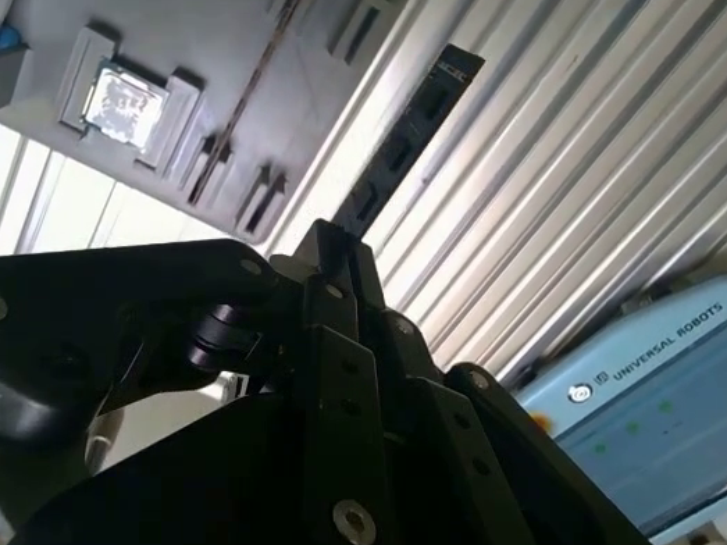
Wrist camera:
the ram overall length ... 5.5 cm
